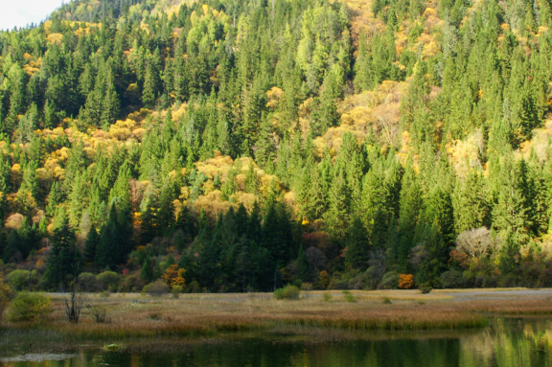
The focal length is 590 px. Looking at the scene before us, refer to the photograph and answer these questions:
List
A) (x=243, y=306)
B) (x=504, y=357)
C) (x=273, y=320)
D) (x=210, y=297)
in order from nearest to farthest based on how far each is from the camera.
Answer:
1. (x=504, y=357)
2. (x=273, y=320)
3. (x=243, y=306)
4. (x=210, y=297)

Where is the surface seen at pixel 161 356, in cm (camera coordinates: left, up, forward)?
(618, -945, 3281)

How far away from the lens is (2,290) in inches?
1675

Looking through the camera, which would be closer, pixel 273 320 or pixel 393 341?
pixel 393 341

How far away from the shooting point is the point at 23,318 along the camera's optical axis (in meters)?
44.5

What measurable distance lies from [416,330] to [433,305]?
14957 millimetres

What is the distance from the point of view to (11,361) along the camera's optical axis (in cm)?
3124

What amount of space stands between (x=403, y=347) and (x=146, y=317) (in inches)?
861

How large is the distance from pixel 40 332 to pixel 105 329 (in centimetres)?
420

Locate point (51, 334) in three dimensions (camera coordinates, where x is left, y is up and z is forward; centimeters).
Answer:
(1446, -981, 3944)

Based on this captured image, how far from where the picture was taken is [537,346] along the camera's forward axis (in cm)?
3357

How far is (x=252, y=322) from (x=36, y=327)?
15012 mm

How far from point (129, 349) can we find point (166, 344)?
2.61 metres

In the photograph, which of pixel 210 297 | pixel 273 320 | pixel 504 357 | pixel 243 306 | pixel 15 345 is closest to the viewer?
pixel 504 357

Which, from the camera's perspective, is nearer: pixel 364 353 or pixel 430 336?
pixel 364 353

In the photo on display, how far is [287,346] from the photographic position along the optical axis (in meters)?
36.1

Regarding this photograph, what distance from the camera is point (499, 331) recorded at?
41.1 meters

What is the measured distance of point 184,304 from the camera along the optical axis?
64.7m

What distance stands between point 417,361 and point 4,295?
95.7 feet

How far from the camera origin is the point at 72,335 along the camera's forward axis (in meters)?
39.4

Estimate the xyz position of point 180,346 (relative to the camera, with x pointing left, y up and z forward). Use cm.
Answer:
(572, -989, 3648)

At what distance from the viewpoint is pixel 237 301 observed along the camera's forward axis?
69917 mm
